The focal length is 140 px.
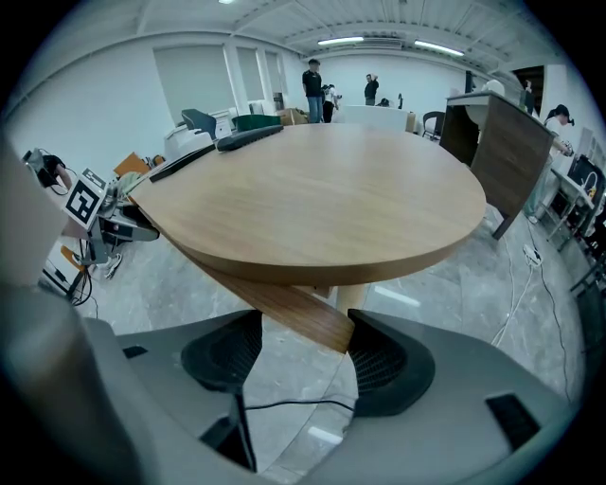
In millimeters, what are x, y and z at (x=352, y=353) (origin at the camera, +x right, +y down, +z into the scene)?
(32, 72, 74)

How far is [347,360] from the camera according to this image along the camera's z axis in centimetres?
32.8

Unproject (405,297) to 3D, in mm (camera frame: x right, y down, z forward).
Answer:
(366, 204, 419)

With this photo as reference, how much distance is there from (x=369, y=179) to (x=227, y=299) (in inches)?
23.46

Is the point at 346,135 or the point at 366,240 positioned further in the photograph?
the point at 346,135

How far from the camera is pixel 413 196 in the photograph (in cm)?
6.1

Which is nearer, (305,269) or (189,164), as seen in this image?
(305,269)

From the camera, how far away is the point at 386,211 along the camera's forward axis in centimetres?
5.6

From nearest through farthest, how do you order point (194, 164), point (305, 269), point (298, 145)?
point (305, 269)
point (298, 145)
point (194, 164)

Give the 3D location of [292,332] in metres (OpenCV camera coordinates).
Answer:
(-0.033, 0.293, 0.407)

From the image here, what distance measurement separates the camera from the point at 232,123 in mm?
2221

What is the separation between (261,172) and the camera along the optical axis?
110mm

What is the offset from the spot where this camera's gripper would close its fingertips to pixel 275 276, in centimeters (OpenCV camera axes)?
(-0.3, -4.0, -5.8)

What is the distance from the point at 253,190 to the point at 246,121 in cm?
322.3

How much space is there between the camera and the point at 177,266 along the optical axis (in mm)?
630

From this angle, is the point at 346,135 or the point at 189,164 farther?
the point at 189,164

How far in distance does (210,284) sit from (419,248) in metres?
0.699

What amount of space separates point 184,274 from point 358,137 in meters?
0.863

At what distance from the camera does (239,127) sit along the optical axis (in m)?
2.277

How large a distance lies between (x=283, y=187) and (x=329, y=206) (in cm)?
3.3

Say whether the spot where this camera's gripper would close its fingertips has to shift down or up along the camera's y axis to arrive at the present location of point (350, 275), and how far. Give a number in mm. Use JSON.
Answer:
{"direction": "up", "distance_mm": 41}

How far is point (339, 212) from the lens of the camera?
0.191 feet

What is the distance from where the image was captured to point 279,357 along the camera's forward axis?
353 millimetres

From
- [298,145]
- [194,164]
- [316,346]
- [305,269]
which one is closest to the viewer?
[305,269]

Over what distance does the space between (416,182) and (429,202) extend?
0.027 metres

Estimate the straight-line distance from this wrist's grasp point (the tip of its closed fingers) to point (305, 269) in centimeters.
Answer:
7.6

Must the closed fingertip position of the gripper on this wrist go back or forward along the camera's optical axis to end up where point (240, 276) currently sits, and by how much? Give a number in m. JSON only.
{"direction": "back", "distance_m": 0.053}
